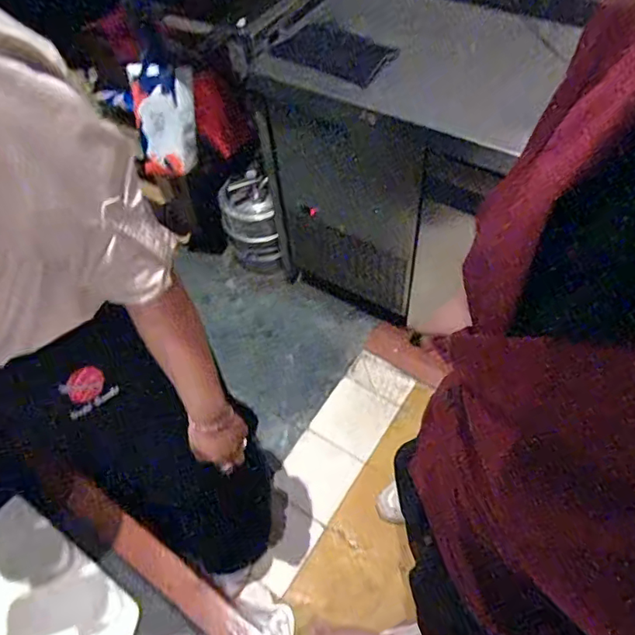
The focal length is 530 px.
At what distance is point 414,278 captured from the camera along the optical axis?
57.75 inches

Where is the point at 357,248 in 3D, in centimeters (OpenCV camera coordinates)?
(11.9, -20.5, 156.8)

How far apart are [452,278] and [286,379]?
0.60 m

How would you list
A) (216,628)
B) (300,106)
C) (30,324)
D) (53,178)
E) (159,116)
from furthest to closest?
(159,116), (300,106), (216,628), (30,324), (53,178)

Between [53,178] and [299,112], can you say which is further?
[299,112]

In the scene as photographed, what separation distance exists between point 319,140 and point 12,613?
1.12 meters

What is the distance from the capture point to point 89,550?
0.73 m

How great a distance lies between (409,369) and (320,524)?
552 millimetres

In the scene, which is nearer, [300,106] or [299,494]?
[300,106]

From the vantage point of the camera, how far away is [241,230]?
5.663 feet

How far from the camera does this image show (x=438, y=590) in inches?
31.95

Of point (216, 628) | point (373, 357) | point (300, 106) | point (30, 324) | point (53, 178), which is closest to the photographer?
point (53, 178)

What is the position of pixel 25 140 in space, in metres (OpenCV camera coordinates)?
(-0.221, -0.134, 0.398)

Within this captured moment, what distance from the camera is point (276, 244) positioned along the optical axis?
5.919ft

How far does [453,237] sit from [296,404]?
0.68 metres

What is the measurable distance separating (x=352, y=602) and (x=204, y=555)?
1.252 feet

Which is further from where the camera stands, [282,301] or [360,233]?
[282,301]

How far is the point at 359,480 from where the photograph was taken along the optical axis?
146.8cm

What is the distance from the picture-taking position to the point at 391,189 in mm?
1281

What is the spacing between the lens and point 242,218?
169.7 centimetres

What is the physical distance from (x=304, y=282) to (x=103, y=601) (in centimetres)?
127.1

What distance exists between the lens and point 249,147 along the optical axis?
64.13 inches

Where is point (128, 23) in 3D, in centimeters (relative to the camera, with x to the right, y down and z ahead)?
(-52.3, -81.4, 145.7)
